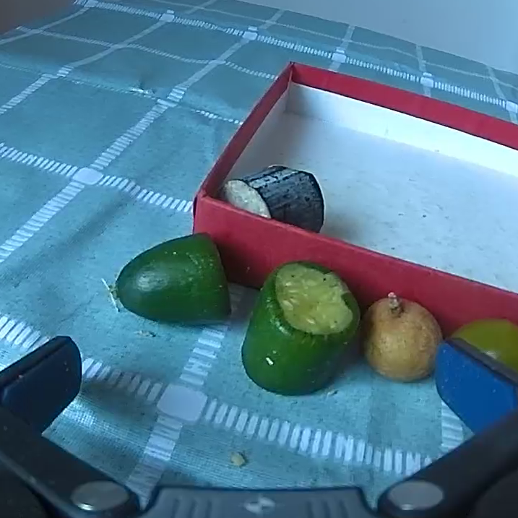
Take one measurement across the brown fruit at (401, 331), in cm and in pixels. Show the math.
Actual size ≈ 2.8 cm
Opposite edges: (388, 379), (411, 300)
Size in pixels = √((411 - 388)² + (379 - 300)²) = 82 px
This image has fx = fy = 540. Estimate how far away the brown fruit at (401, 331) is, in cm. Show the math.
Distance = focal length · actual size / size in pixels = 540 · 2.8 / 82 = 18.4 cm
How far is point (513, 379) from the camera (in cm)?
10.1
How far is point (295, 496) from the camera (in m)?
0.060
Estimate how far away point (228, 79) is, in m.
0.400
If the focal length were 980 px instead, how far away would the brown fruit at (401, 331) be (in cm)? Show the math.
Distance = focal length · actual size / size in pixels = 980 · 2.8 / 82 = 33.5 cm
